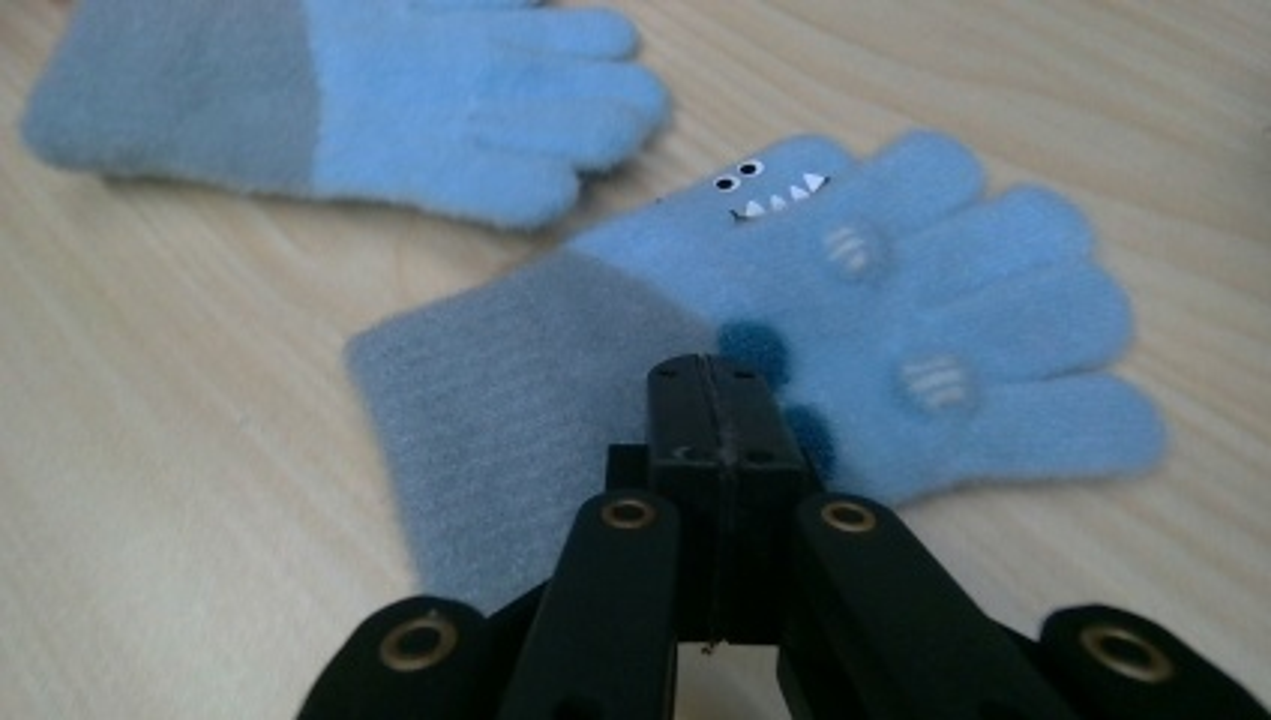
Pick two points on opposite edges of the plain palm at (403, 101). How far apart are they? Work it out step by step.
Physical size: about 13.0 cm
Opposite edges: (50, 62), (658, 130)
Apparent size = sqrt((658 - 50)^2 + (130 - 62)^2) = 612 px
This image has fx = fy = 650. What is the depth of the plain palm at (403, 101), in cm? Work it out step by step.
Distance from the camera = focal length * physical size / apparent size = 650 * 13.0 / 612 = 13.8 cm
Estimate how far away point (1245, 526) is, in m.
0.108
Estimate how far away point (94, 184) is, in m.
0.150
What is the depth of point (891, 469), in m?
0.097
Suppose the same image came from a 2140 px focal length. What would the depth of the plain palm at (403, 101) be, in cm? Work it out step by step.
Distance from the camera = focal length * physical size / apparent size = 2140 * 13.0 / 612 = 45.5 cm
